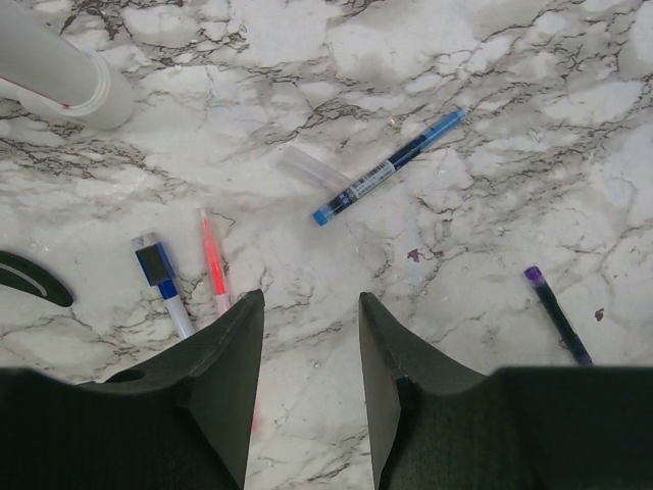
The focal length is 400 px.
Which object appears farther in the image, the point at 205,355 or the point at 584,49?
the point at 584,49

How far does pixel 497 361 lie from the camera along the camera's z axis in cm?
28.5

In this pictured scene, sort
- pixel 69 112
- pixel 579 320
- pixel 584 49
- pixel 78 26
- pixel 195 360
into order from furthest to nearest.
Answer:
pixel 579 320 → pixel 584 49 → pixel 78 26 → pixel 69 112 → pixel 195 360

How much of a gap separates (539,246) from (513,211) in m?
0.032

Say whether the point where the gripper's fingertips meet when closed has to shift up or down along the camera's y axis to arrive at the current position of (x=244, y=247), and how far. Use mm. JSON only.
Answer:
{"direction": "up", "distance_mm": 20}

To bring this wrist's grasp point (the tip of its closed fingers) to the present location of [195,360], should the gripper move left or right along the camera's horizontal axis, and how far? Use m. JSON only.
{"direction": "left", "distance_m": 0.021}

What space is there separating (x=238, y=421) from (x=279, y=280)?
0.492 feet

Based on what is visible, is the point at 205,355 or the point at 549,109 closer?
the point at 205,355

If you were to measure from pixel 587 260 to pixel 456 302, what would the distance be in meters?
0.103

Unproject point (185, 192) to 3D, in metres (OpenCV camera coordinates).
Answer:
(-0.086, -0.034, 0.238)

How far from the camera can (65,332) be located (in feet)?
0.779

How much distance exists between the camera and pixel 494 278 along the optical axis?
0.906ft

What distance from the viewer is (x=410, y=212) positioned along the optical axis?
0.261 metres

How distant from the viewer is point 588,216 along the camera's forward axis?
28.2 cm

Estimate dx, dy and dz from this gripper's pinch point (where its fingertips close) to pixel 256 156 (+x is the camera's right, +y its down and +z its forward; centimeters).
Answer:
(-3.8, -7.5, 9.3)

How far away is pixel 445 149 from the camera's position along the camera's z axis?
259 mm

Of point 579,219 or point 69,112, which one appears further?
point 579,219

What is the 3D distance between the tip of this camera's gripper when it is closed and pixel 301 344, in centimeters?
12.0

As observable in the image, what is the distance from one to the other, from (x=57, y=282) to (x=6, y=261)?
27mm

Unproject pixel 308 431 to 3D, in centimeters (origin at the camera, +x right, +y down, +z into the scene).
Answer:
(-1.4, 12.3, 26.9)

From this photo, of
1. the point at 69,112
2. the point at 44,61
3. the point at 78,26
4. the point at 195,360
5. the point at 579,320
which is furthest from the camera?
the point at 579,320

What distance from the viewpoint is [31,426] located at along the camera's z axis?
0.128 feet

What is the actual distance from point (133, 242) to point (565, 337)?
0.983 ft

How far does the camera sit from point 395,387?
68 mm

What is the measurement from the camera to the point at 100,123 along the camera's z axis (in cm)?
20.2

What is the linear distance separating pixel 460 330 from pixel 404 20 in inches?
8.06

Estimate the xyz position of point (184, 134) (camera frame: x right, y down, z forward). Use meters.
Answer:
(-0.086, -0.068, 0.234)
